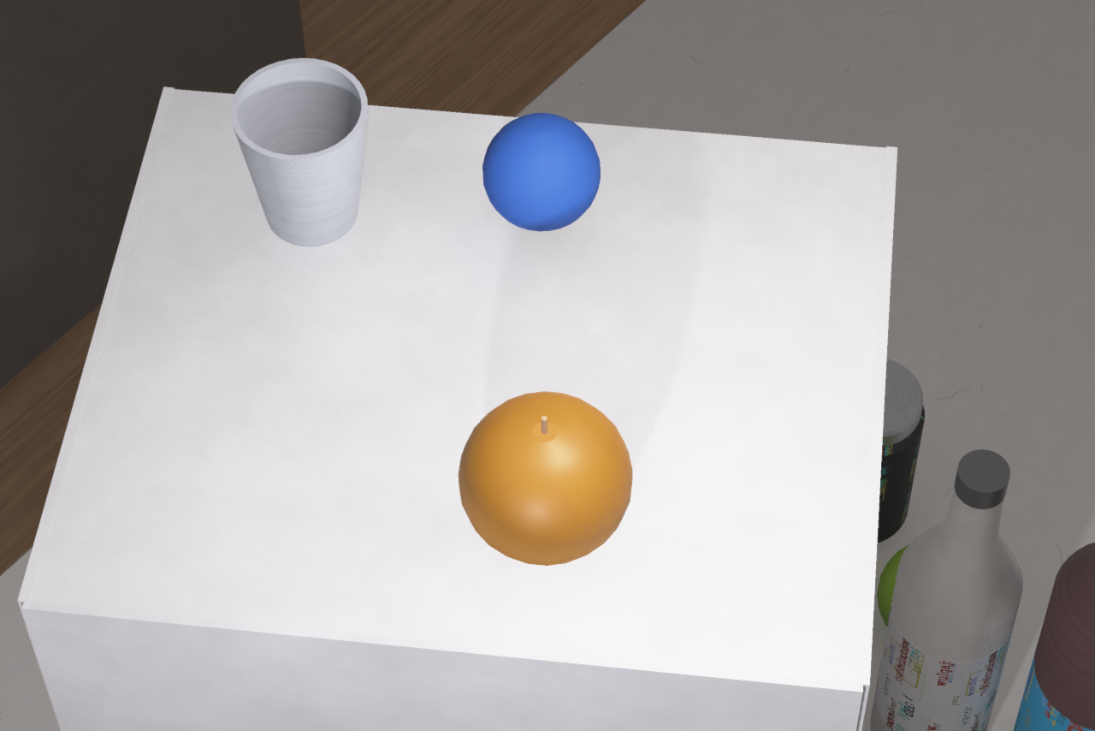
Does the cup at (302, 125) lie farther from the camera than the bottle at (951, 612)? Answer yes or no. No
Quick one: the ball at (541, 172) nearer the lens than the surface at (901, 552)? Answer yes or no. Yes
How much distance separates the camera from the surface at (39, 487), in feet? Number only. 9.3
